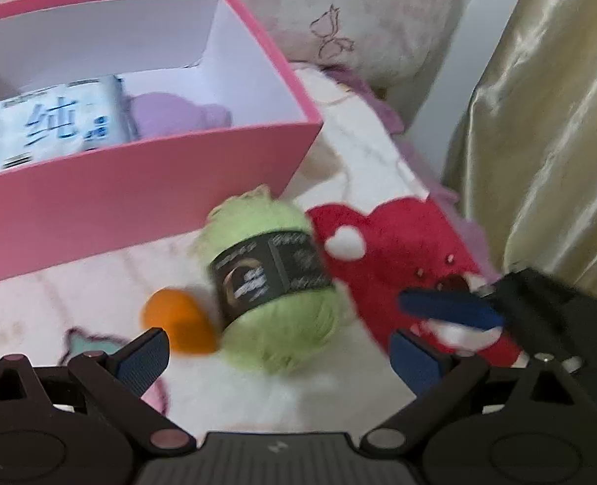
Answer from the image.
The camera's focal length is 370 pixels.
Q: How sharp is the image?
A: Somewhat soft and blurry
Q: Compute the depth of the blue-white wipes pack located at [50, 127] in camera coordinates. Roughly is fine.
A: 209 mm
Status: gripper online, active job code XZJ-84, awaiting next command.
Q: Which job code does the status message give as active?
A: The active job code is XZJ-84.
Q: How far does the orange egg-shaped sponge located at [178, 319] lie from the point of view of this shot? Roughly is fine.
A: 205 mm
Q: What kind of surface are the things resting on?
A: They are on a pale, patterned fabric surface.
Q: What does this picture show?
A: A black gripper reaches toward a light green ball of yarn with a dark label, next to a small orange object, a red plush item and an open pink box.
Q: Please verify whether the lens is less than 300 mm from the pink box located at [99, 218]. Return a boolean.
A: true
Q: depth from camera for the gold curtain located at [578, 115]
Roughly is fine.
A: 472 mm
